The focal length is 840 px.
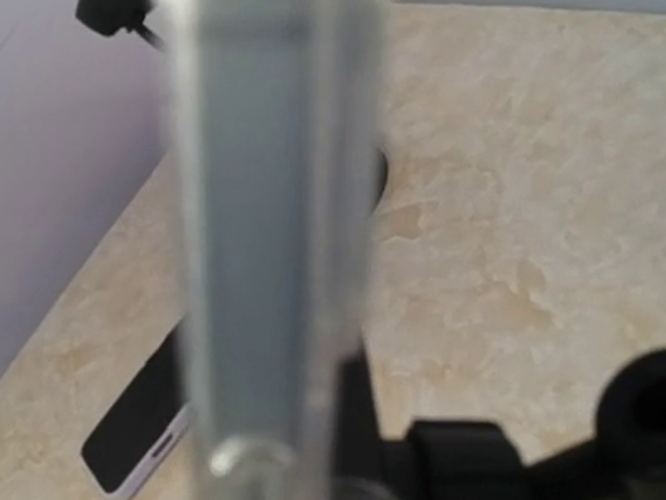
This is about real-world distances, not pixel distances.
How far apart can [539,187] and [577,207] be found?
0.110 ft

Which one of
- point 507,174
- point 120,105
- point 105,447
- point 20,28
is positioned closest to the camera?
point 507,174

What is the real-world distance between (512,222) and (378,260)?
91 millimetres

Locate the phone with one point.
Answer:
(259,250)

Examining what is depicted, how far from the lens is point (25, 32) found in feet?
2.406

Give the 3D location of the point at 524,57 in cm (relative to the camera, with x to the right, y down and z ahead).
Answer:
(13.1, -13.2, 56.7)

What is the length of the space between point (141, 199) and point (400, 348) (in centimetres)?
37.8

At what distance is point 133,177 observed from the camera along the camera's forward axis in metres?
0.835

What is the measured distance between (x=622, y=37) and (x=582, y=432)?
26.9 cm

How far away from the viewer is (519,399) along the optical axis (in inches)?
16.40

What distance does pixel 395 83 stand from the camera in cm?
63.9

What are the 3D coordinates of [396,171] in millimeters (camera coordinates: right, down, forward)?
(44, -54, 578)

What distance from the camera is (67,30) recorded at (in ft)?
2.484

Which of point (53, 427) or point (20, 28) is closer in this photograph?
point (53, 427)

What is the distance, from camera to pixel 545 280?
45.0cm

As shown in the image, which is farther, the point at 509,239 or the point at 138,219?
the point at 138,219

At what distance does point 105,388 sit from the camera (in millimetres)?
633

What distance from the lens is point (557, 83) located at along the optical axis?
0.533m
